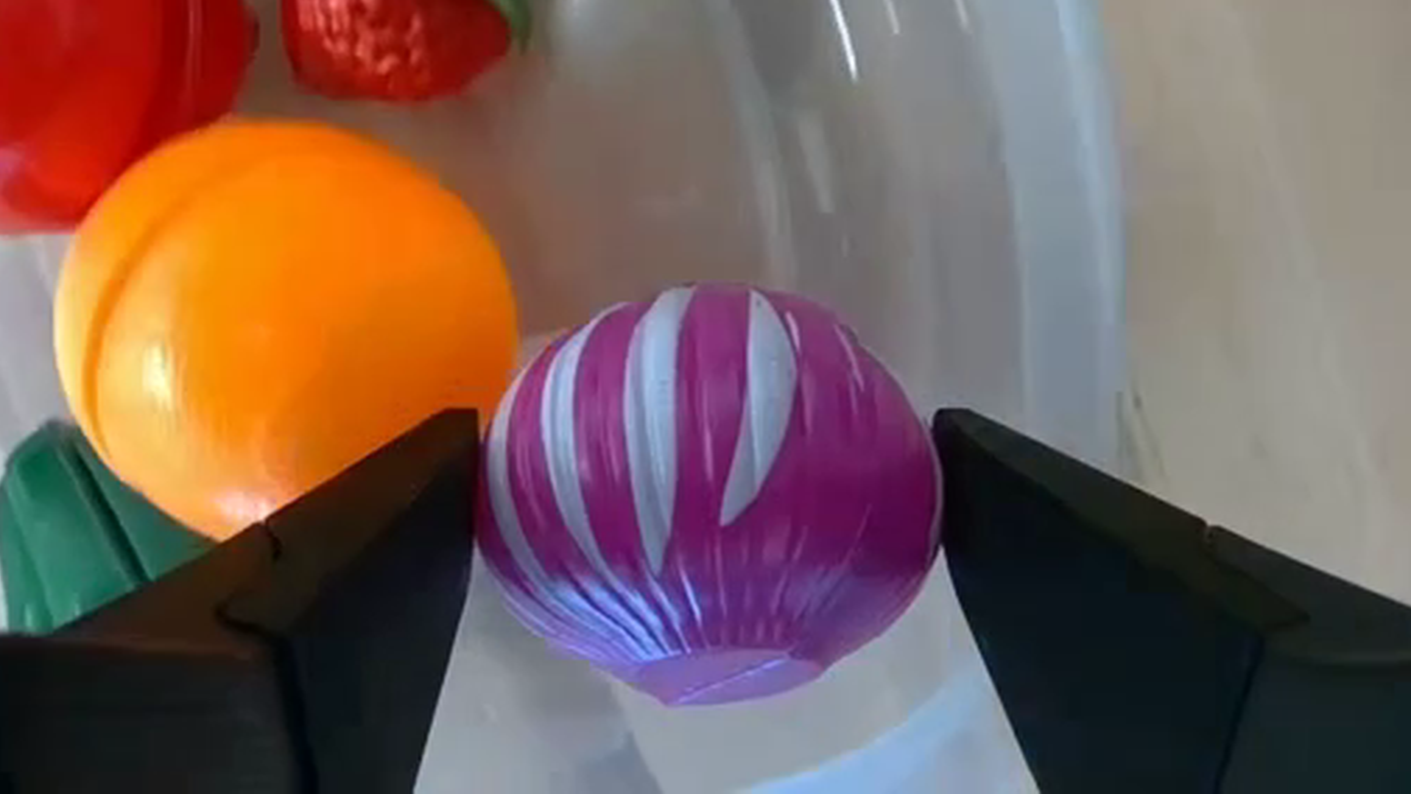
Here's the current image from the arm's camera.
The orange ball at [289, 308] is the target; the vertical direction the purple-and-white striped ball at [711, 499] needs to travel in the image is up.
If the robot picked up the purple-and-white striped ball at [711, 499], it would carry it to the orange ball at [289, 308] by moving it to the left in the frame.
